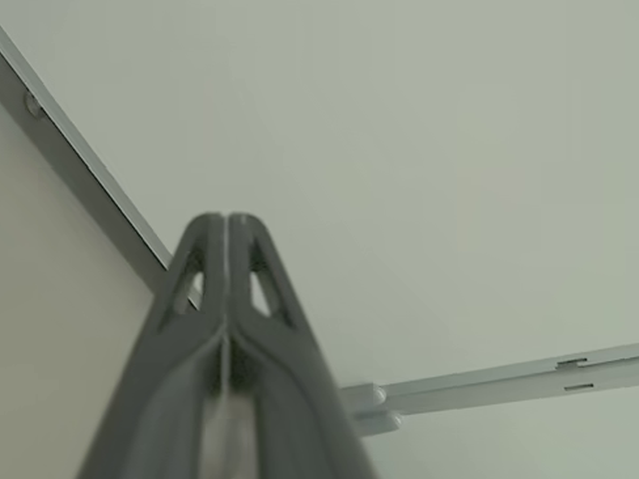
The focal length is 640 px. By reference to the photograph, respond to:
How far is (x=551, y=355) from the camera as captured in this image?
34.43 inches

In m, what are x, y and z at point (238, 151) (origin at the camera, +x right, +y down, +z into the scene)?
(-0.084, -0.097, 0.684)

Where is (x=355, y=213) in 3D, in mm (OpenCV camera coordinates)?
(42, -31, 734)

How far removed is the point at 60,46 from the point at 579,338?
698 mm

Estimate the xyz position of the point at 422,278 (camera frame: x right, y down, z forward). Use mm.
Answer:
(122, 43, 794)

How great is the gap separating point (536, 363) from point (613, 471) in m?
0.279

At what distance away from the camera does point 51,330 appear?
679 mm

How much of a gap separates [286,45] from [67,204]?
0.350 metres

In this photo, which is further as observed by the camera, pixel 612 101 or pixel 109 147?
pixel 109 147

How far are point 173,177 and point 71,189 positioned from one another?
0.504ft

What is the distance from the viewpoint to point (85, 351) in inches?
28.38

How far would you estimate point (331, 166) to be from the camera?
0.690 m

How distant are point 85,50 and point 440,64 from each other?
345 mm

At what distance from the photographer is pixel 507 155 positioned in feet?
2.190

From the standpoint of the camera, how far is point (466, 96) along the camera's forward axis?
2.046 feet

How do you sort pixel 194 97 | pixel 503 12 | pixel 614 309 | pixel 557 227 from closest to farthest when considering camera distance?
1. pixel 503 12
2. pixel 194 97
3. pixel 557 227
4. pixel 614 309

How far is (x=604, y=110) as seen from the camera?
0.627 m

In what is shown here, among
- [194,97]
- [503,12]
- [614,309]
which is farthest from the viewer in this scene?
[614,309]

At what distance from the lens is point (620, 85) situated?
606mm

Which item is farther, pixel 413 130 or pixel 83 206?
pixel 83 206

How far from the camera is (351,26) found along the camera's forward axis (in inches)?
22.92

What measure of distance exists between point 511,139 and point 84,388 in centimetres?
52.7
